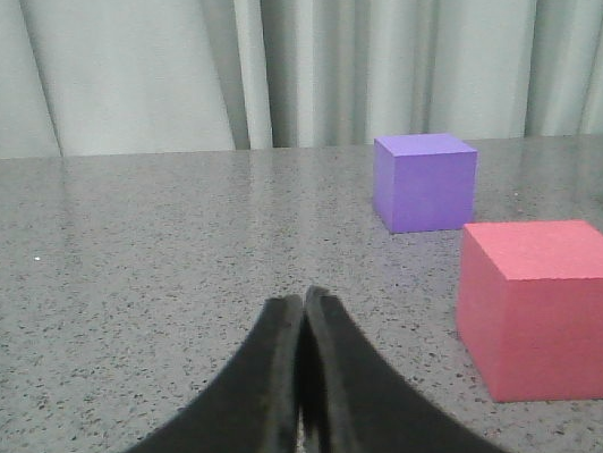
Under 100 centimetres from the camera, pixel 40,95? yes
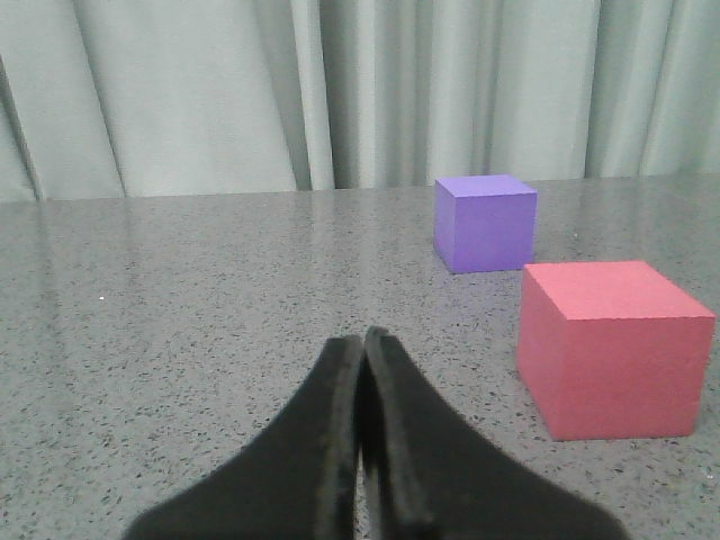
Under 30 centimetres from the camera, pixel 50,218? no
